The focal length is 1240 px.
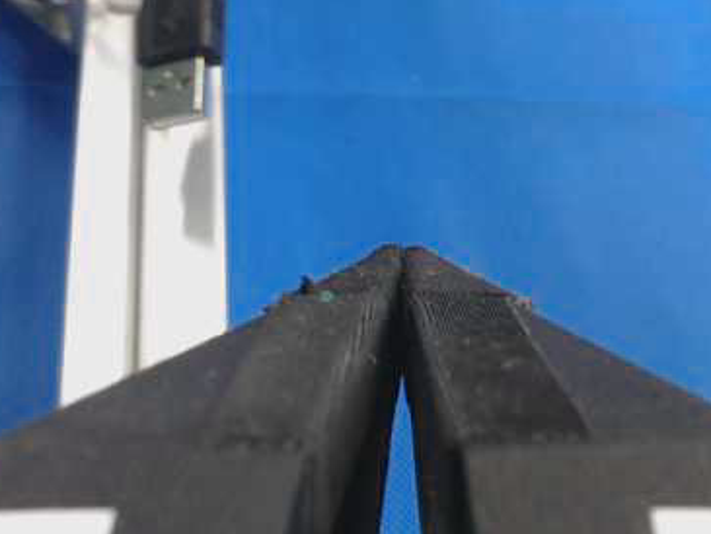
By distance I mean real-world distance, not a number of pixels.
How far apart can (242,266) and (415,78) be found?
0.075 m

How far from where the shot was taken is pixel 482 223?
289 millimetres

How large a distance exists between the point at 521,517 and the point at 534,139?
245mm

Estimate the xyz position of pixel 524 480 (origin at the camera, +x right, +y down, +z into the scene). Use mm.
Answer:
(10, 12, 73)

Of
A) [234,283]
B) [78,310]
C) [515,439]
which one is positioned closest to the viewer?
[515,439]

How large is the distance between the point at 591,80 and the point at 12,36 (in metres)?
0.147

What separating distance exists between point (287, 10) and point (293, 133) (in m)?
0.043

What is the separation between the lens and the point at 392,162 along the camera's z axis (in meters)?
0.296

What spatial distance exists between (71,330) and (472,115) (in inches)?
4.98

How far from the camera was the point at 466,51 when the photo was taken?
0.323 meters

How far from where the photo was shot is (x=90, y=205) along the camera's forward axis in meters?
0.242

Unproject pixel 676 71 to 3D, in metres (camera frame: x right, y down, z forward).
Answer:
(0.087, -0.053, 0.331)

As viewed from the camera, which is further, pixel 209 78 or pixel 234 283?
pixel 234 283

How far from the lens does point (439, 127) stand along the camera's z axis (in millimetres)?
305

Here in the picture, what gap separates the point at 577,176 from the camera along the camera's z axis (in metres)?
0.302

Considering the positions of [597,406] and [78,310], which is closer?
[597,406]

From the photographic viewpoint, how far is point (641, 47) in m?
0.335

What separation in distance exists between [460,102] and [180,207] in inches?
3.79

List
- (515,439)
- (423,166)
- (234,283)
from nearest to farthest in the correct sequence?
(515,439), (234,283), (423,166)

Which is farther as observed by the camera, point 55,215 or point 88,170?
point 55,215

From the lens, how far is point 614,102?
1.050ft

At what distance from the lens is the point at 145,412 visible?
0.085 metres

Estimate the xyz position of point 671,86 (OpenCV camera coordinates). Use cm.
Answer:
(8.4, -4.8, 32.7)
